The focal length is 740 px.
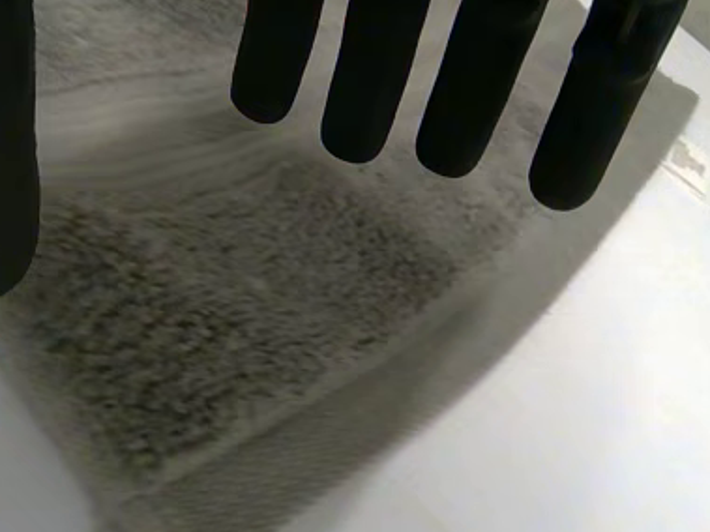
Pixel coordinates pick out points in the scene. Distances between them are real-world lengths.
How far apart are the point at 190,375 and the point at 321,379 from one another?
30 millimetres

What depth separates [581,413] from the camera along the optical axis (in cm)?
19.6

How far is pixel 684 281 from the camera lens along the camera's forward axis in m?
0.276

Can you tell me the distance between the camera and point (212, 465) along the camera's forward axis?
130mm

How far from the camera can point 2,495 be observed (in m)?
0.108

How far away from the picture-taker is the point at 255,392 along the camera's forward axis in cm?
14.5

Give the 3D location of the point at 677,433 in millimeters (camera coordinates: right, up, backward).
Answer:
(90, -47, -213)

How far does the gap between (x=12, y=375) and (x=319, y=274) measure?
76mm

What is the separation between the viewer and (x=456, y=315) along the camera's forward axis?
19.4 centimetres

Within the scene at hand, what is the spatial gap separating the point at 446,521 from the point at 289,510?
0.036m

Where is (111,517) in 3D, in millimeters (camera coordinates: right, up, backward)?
(-39, -40, -115)

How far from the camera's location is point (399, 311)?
18.3 cm

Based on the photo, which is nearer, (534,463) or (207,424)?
(207,424)

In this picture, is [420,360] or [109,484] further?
[420,360]

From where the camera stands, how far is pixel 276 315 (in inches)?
6.30

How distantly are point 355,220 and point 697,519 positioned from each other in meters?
0.116

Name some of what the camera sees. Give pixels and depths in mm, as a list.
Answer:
- long grey terry towel [207, 339]: 146 mm

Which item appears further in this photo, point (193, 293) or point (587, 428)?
point (587, 428)
